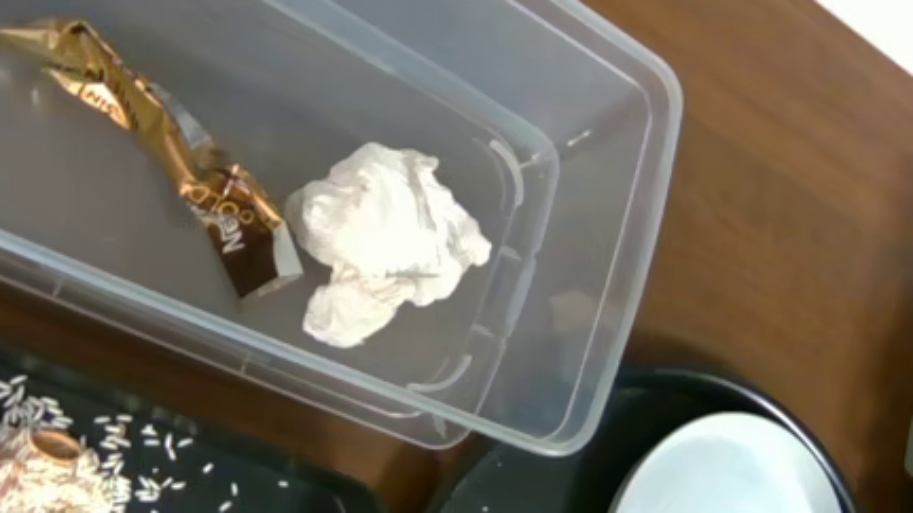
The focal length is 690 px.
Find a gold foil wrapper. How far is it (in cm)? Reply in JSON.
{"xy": [223, 193], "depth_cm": 29.7}
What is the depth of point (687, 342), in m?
0.436
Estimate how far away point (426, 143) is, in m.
0.374
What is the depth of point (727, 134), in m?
0.470
